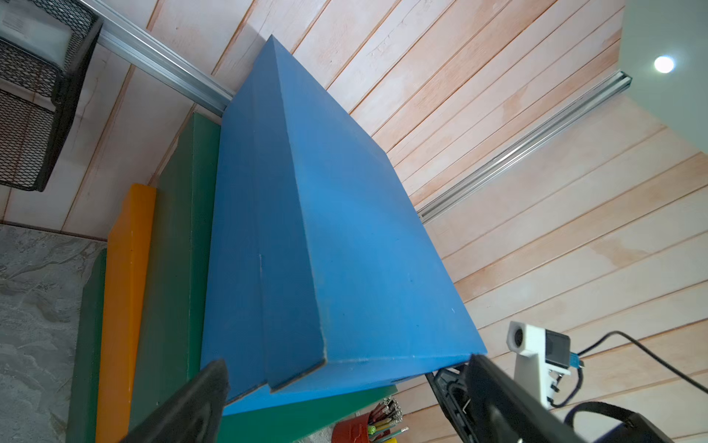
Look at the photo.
lateral correction for the orange box near <129, 237>	Left
distance from fingertips to the blue box near <355, 306>	39 millimeters
